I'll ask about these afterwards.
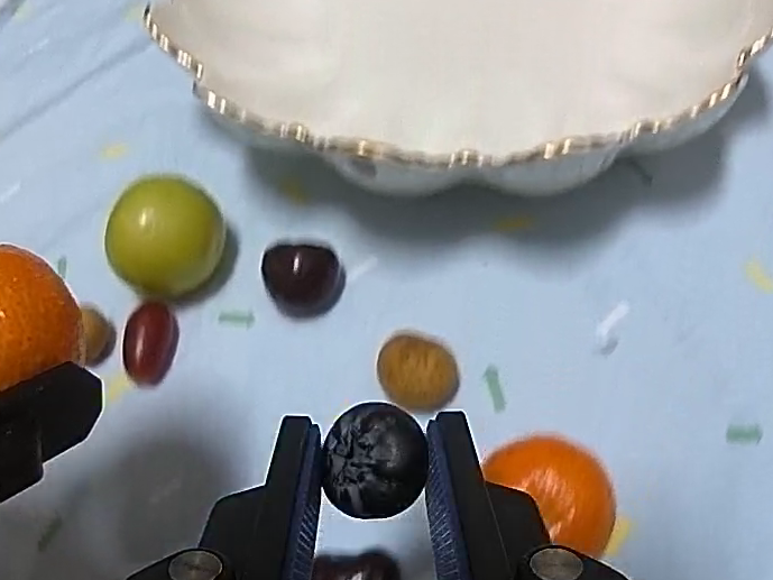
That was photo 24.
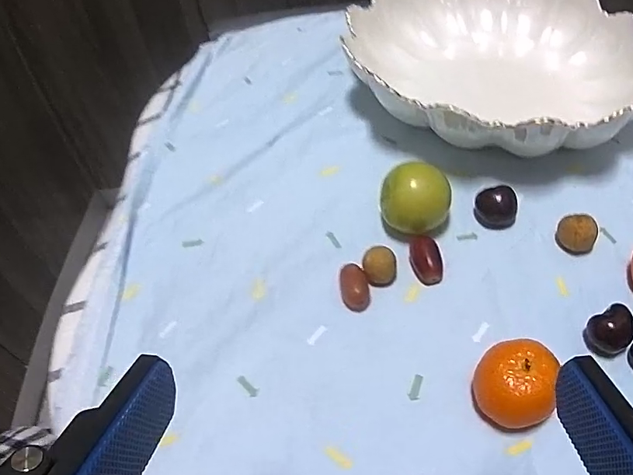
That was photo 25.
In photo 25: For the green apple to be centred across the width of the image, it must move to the left.
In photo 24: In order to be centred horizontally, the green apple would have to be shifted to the right.
